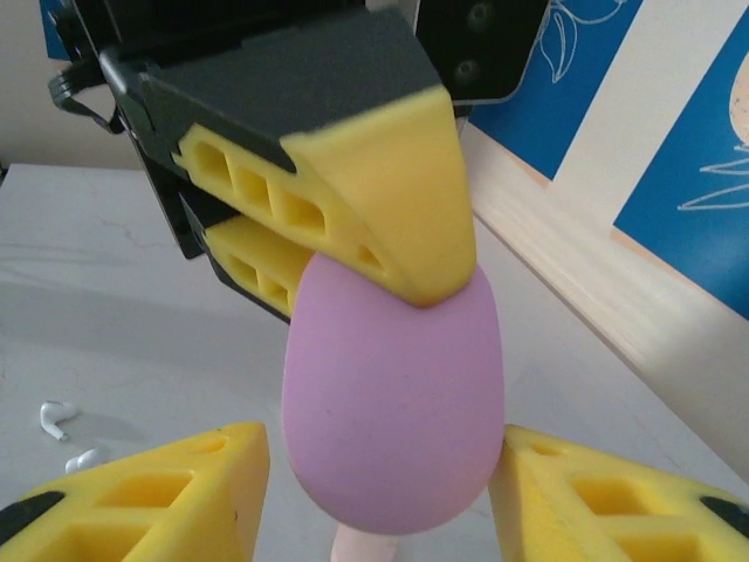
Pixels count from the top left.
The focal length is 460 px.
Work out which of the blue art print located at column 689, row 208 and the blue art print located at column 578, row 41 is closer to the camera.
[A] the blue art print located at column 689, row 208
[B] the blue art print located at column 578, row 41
A
